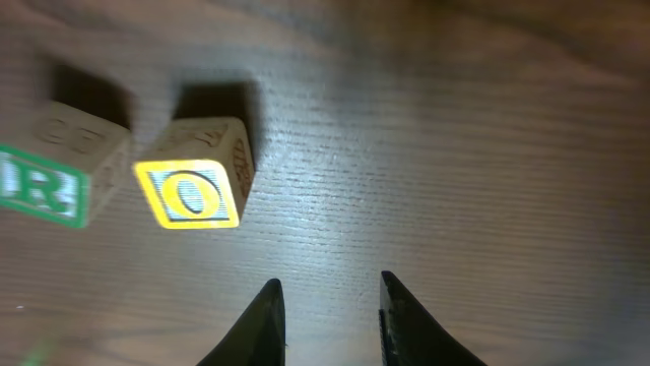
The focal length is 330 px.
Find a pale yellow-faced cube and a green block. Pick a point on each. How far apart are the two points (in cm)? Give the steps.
Pale yellow-faced cube: pixel (195, 172), depth ≈ 10.5 cm
Green block: pixel (44, 186), depth ≈ 11.0 cm
Offset in the image plane ≈ 5.4 cm
Depth offset = 11.0 − 10.5 = 0.5 cm
Total distance = √(offset in the image plane² + depth offset²) = √(5.4² + 0.5²) = 5.4 cm
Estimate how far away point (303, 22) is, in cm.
10.6
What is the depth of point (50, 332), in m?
0.23
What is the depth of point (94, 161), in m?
0.11
